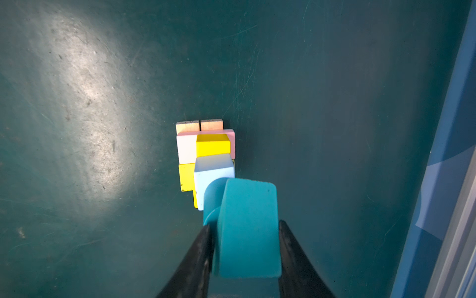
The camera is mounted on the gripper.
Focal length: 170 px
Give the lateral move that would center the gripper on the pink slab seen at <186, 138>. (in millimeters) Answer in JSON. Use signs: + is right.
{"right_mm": -53}

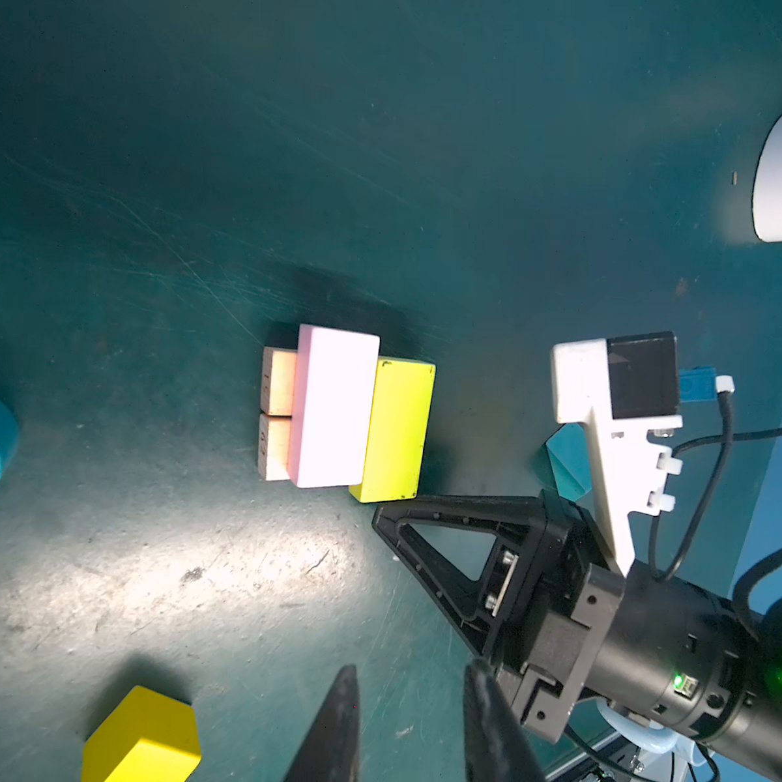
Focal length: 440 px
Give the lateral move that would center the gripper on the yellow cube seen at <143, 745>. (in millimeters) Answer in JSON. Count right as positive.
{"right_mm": -102}

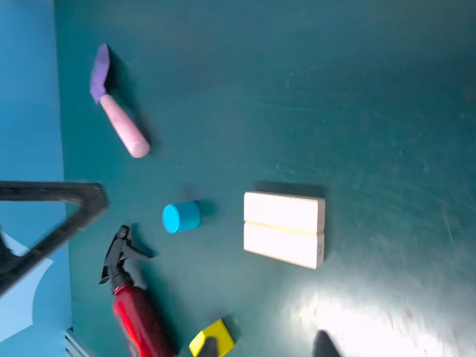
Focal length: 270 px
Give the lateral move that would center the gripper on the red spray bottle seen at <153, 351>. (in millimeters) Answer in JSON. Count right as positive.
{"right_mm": -133}

